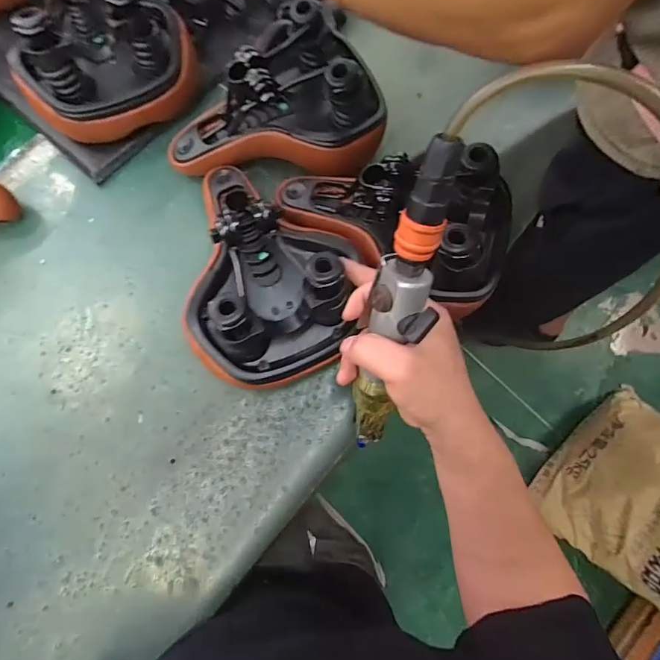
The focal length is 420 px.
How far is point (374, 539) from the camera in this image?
116.4 cm

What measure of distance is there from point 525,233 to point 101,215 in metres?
0.521

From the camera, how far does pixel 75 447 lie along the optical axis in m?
0.435

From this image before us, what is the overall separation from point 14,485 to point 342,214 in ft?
1.453

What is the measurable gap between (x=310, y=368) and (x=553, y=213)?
0.321 metres

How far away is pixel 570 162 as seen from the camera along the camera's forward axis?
0.462 metres

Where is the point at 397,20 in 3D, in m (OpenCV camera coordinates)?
(0.039, -0.178, 0.238)

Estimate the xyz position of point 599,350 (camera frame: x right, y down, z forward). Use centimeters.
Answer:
(79.9, 6.0, 127.3)

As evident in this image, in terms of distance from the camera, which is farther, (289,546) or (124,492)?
(289,546)

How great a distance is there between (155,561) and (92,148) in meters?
0.467

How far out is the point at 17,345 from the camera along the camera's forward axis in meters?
0.457

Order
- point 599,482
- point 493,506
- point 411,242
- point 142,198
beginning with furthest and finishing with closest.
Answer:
point 599,482, point 142,198, point 493,506, point 411,242

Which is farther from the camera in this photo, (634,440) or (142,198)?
(634,440)

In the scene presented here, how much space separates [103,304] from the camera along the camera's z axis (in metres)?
0.472

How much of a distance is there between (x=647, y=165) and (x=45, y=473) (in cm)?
63.3

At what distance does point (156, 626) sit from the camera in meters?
0.403

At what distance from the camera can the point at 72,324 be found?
0.463m

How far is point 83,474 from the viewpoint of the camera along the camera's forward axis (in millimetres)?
428

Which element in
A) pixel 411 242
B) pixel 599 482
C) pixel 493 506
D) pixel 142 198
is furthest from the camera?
pixel 599 482

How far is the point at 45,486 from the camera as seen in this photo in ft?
1.390

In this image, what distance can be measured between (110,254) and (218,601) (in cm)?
39.0

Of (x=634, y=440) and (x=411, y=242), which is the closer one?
(x=411, y=242)

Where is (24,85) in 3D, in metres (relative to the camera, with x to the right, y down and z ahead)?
(-0.328, -0.264, 0.433)
